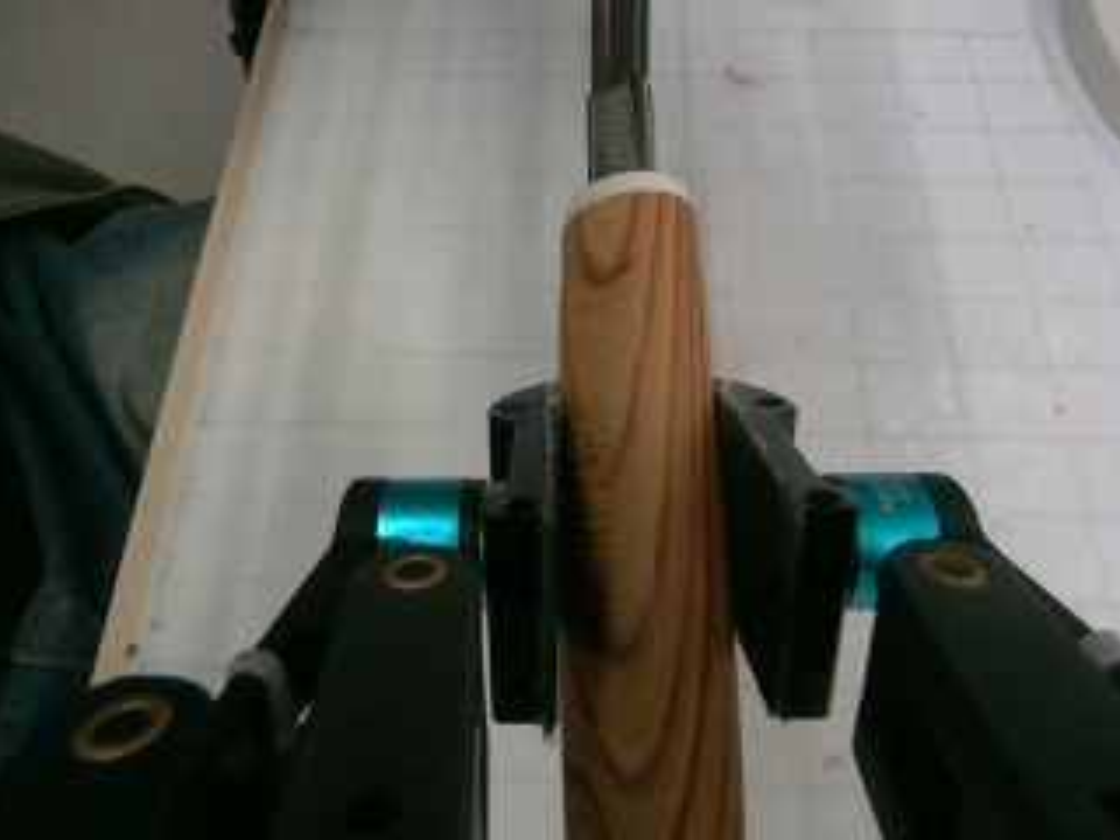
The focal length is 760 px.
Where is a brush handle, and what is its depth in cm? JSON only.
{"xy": [652, 743], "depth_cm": 7.2}
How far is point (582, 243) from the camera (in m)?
0.091
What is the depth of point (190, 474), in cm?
18.4
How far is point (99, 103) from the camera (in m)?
1.097
